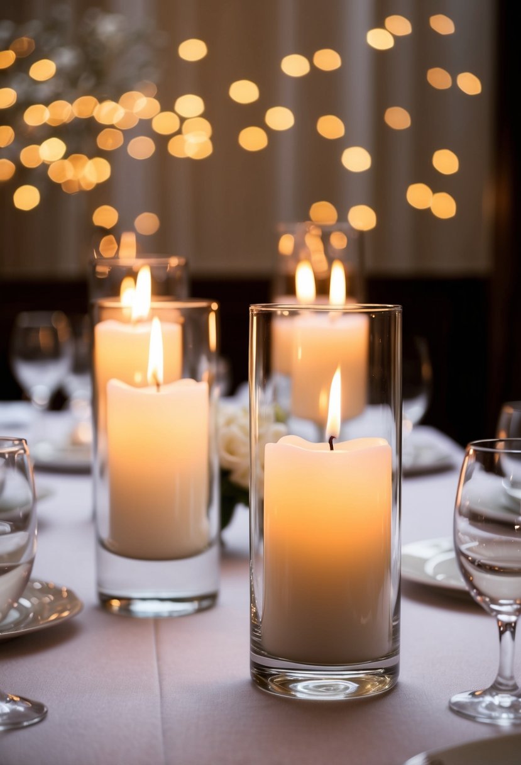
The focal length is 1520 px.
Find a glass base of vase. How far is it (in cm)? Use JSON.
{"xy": [323, 682], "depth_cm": 80.5}
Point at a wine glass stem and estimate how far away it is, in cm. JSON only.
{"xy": [506, 655], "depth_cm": 78.3}
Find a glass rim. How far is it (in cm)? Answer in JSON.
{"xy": [325, 307], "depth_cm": 79.4}
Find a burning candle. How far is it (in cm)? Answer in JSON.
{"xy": [328, 547], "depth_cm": 81.2}
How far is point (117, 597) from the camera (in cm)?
96.2
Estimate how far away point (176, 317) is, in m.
0.996
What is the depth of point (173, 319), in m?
0.997
